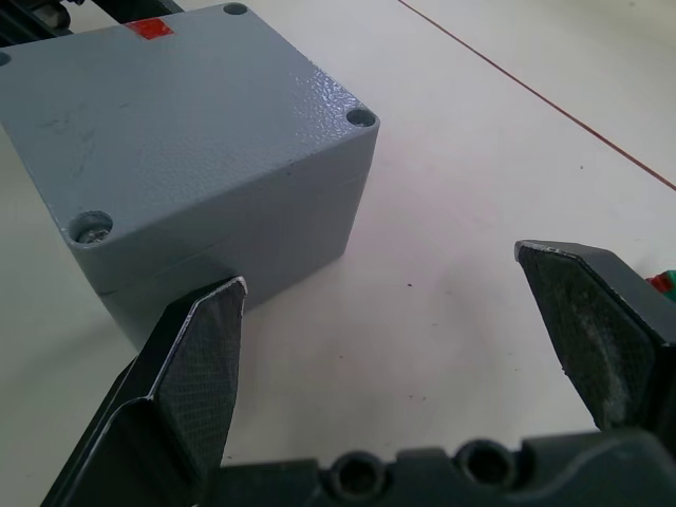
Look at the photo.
### What is the true 3D distance from the lid near x=181, y=100 to the spot at pixel x=171, y=118? Measure in cm. Leave out the unit.
0.7

### From this vantage point, how far off is the lid near x=181, y=100? Measure in cm. Leave out the unit.
9.2

### Let me know how far beyond the spot at pixel x=171, y=340 the spot at pixel x=283, y=92 sits along the viewing direction. Measure in cm. Leave out the unit.
2.7

